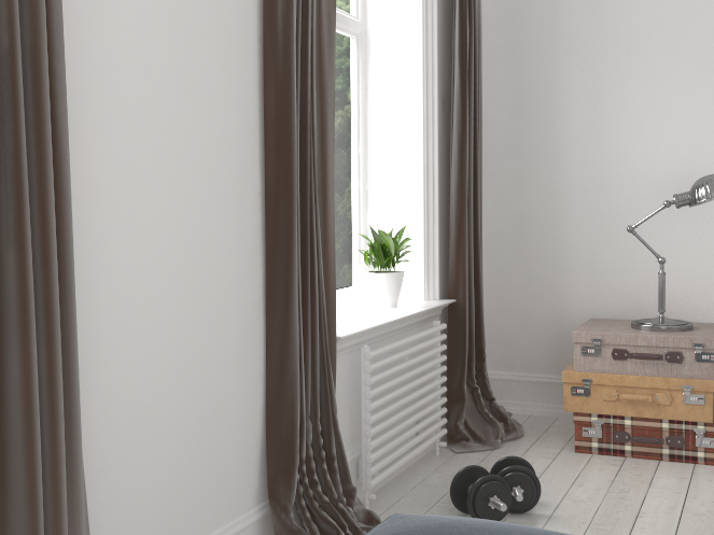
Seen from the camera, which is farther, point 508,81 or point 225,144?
point 508,81

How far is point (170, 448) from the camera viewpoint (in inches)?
99.0

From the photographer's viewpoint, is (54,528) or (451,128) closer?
(54,528)

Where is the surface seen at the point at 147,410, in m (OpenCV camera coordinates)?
(-0.53, 0.36, 2.41)

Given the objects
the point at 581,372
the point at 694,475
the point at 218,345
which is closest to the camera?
the point at 218,345

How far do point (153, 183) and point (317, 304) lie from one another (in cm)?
87

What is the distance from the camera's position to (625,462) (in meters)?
4.19

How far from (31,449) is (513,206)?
368 centimetres

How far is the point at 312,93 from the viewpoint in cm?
309

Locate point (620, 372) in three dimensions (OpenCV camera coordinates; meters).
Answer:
(1.17, 0.47, 4.24)

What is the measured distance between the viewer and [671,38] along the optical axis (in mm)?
4727

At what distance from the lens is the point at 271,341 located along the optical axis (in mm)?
2960

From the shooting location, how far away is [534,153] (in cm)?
504

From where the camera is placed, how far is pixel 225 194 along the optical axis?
2739 millimetres

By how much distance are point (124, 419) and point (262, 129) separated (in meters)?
1.03

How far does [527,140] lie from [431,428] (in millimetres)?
1742

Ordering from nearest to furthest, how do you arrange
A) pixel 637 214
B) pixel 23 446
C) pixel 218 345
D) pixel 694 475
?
1. pixel 23 446
2. pixel 218 345
3. pixel 694 475
4. pixel 637 214

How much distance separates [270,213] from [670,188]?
8.59ft

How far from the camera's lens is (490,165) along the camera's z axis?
514 centimetres

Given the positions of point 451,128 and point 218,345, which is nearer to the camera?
point 218,345

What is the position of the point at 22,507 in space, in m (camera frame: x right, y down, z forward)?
(-0.62, 0.45, 1.79)

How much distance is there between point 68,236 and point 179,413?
778 millimetres

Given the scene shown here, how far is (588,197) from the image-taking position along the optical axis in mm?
4942
